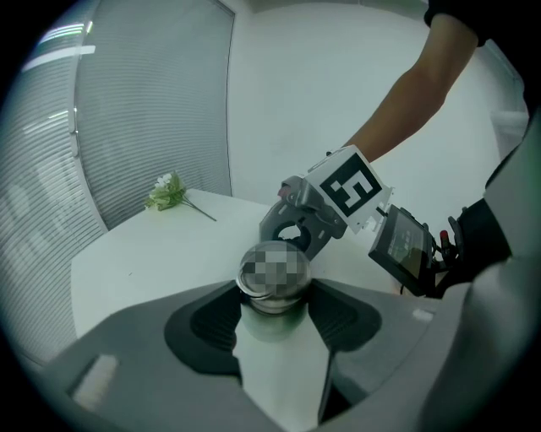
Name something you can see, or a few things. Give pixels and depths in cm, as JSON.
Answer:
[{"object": "steel lid", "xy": [273, 274], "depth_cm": 8.1}]

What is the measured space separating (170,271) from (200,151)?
3.004ft

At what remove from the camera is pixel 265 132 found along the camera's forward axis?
87.4cm

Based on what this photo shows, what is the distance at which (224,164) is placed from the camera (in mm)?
1076

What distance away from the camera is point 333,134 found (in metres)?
0.733

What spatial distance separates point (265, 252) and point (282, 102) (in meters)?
1.062

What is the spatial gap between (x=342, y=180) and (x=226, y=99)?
49.79 inches

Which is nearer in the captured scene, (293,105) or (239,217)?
(239,217)

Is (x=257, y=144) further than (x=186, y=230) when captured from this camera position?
Yes

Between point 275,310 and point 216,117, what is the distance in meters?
1.211

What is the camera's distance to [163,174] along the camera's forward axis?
0.624 metres

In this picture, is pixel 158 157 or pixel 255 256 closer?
pixel 255 256

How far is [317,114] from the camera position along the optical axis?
708 mm

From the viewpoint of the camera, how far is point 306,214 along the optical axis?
167mm

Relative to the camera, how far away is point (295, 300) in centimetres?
7.7

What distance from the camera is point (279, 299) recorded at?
0.073 metres

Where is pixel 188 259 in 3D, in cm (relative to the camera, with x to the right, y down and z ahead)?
(-17.1, 9.2, 23.0)

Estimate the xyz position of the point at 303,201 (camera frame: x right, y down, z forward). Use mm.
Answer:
(35, -16, 139)
